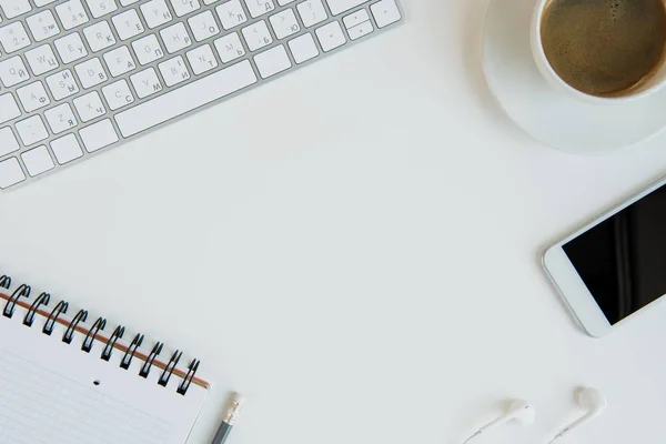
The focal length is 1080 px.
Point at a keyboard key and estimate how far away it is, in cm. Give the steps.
Pixel: (185, 99)
Edges: (119, 127), (253, 70)
Span in pixels = sqrt((253 - 119)^2 + (127 - 70)^2) = 146 px
Actual span ≈ 9.2 cm
Distance = focal length * actual span / span in pixels = 1080 * 9.2 / 146 = 68.1 cm
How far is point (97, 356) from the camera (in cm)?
69.9
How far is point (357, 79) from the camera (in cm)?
69.2
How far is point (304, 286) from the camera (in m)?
0.71
